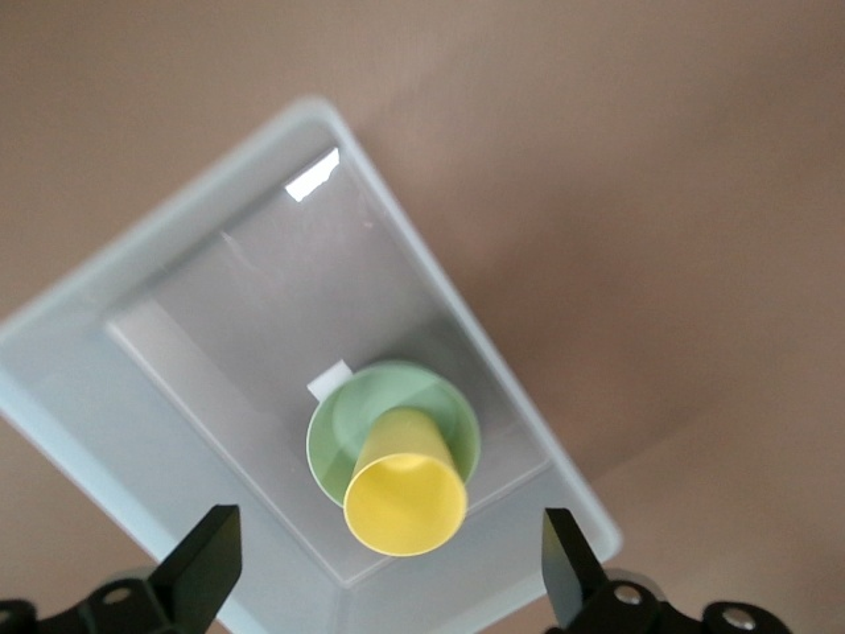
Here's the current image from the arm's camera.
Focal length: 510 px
1. Gripper aimed at the cup located at (403, 494), within 5 cm? Return a boolean.
False
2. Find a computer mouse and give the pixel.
No computer mouse in view.
